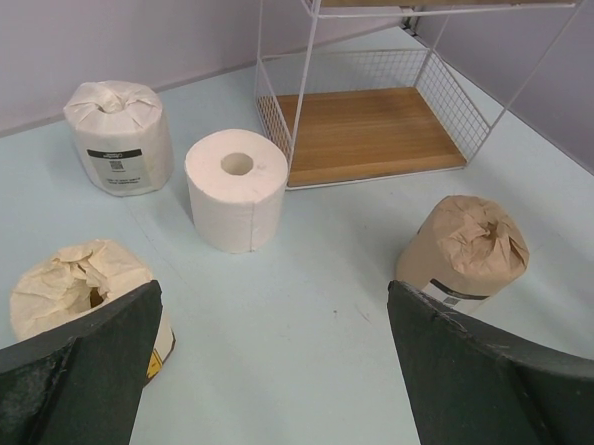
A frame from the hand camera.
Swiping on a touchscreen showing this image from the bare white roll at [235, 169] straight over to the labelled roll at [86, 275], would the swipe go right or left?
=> Left.
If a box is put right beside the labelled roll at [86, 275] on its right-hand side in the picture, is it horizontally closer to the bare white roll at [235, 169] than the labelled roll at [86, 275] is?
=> Yes.
